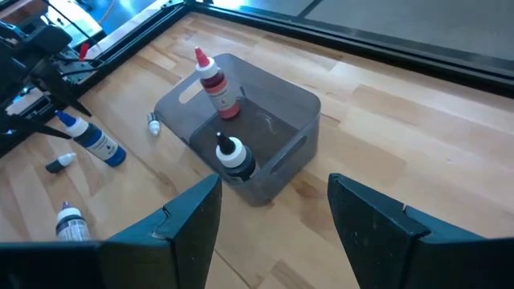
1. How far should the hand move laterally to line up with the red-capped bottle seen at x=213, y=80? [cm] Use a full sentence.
To line the gripper up with the red-capped bottle seen at x=213, y=80, it needs to move 6.9cm to the left.
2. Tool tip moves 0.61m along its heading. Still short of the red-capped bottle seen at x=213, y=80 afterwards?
no
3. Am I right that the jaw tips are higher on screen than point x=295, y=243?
Yes.
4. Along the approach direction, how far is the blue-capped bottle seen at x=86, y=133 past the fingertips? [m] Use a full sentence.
The remaining forward travel before the fingers are even with the blue-capped bottle seen at x=86, y=133 is 0.253m.
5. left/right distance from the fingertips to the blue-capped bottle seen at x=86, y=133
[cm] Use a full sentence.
To line the gripper up with the blue-capped bottle seen at x=86, y=133, it needs to move 25.2cm to the left.
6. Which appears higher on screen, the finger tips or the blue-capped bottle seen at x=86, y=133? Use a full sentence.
In the image, the blue-capped bottle seen at x=86, y=133 appears higher than the finger tips.
